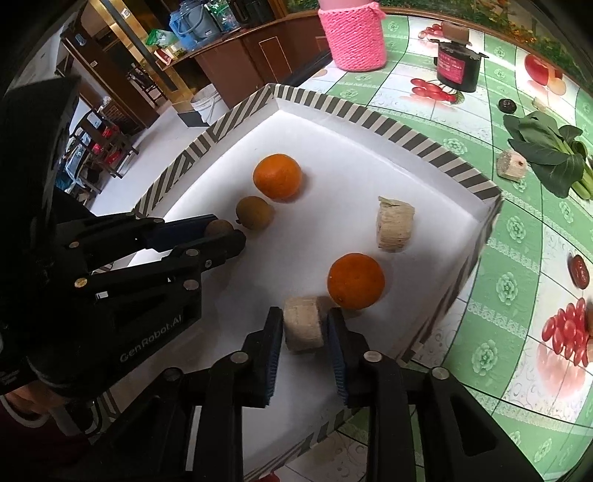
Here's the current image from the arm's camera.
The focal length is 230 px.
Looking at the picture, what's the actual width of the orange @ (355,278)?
About 1.2 inches across.
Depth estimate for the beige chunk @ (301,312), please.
Approximately 4.3 inches.
